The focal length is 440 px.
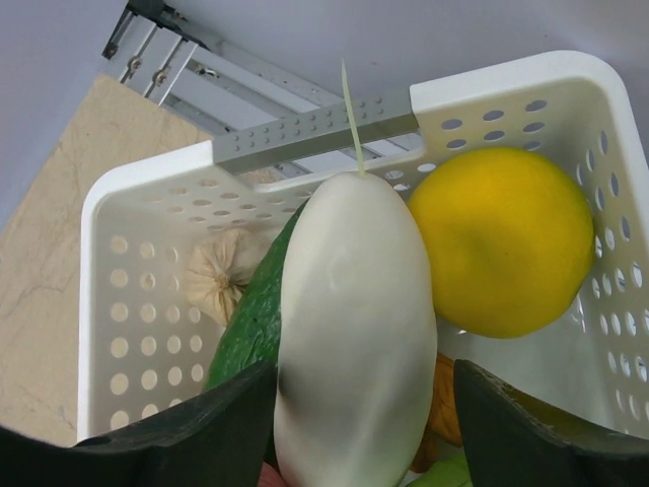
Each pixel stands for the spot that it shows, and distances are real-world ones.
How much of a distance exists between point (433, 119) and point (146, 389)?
6.55 inches

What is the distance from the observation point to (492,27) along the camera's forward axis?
150 millimetres

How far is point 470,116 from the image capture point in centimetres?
15.3

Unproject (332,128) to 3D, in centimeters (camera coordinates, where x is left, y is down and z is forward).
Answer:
(-0.3, -4.2, 16.1)

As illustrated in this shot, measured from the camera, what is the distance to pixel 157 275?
21.9 cm

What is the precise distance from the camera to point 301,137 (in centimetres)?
16.4

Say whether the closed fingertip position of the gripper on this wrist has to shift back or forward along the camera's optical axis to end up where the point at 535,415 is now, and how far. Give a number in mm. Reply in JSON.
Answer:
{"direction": "back", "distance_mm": 59}

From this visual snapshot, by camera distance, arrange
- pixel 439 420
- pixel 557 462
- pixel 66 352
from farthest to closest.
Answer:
pixel 66 352, pixel 439 420, pixel 557 462

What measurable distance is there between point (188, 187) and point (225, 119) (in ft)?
0.43

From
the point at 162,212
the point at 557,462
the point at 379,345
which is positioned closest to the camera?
the point at 557,462

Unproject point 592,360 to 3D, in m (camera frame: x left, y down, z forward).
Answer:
(-0.119, 0.052, 0.182)

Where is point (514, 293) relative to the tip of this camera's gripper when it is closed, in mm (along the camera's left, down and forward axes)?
(-54, -20, 3)

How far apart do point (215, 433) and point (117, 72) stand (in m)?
0.33

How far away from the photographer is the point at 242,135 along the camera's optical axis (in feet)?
0.57

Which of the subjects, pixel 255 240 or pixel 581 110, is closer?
pixel 581 110

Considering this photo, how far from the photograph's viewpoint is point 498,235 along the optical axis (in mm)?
147

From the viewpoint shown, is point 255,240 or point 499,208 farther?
point 255,240

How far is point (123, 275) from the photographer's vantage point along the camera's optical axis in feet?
0.66

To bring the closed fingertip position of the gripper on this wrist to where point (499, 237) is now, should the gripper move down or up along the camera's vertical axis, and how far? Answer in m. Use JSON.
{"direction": "up", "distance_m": 0.040}

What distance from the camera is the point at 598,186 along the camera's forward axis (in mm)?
146

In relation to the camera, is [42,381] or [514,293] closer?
[514,293]

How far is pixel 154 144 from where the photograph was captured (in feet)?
1.00

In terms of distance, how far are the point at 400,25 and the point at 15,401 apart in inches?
12.81

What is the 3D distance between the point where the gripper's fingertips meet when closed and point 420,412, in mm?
29

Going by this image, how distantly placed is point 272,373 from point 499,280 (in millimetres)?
83

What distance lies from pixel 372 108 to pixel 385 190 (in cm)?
3.2

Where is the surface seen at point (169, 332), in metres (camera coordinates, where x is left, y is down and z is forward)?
(0.074, 0.043, 0.220)
